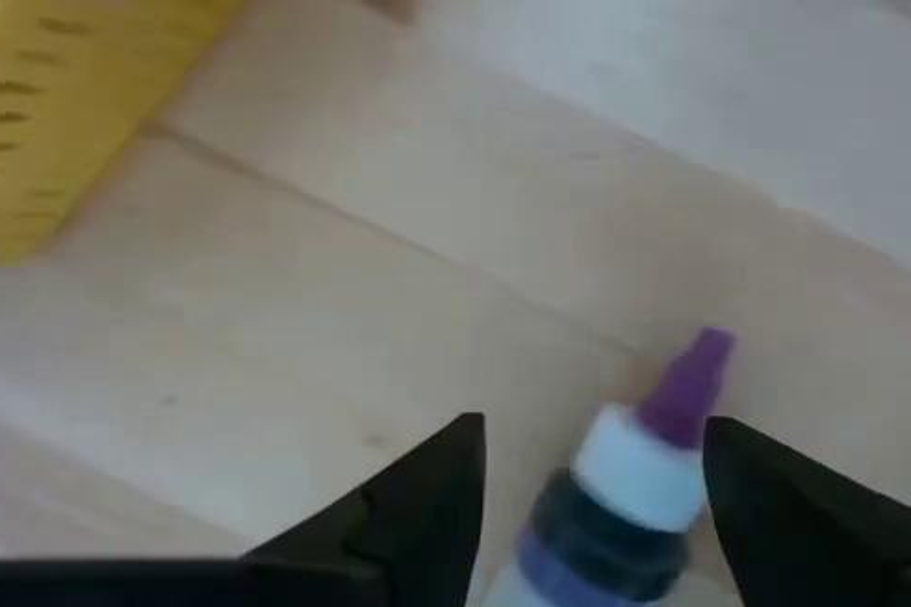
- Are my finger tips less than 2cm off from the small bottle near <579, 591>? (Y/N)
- N.
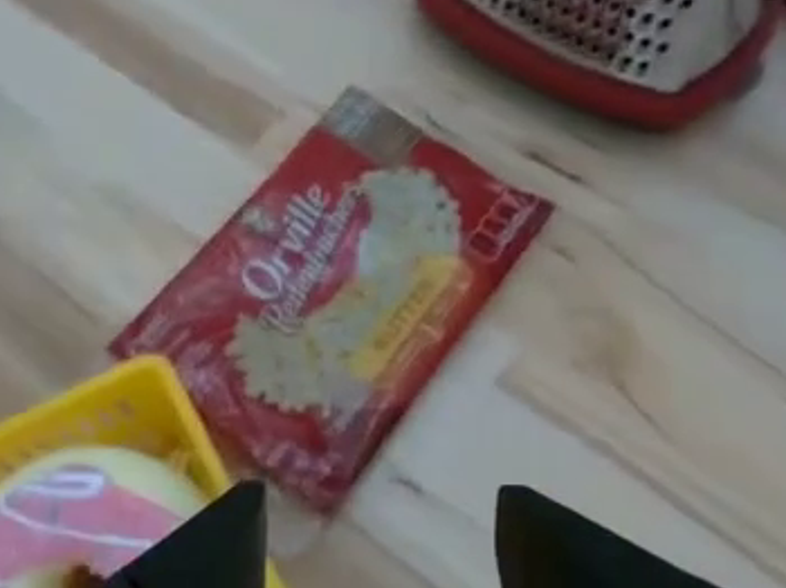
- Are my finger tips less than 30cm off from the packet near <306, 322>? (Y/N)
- Y.
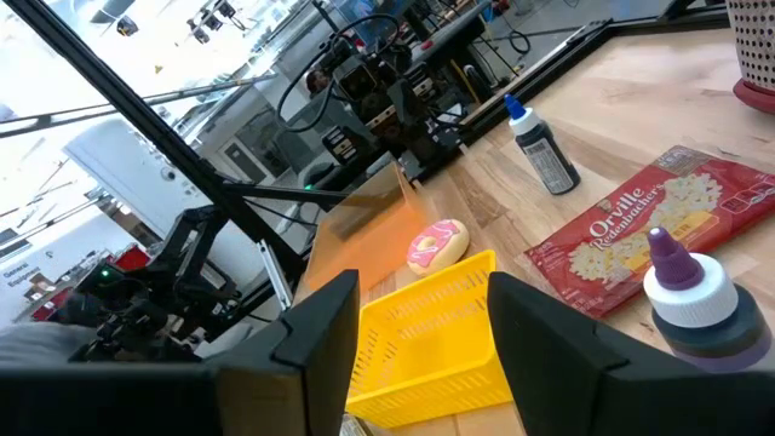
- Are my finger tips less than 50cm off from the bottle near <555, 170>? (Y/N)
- Y.
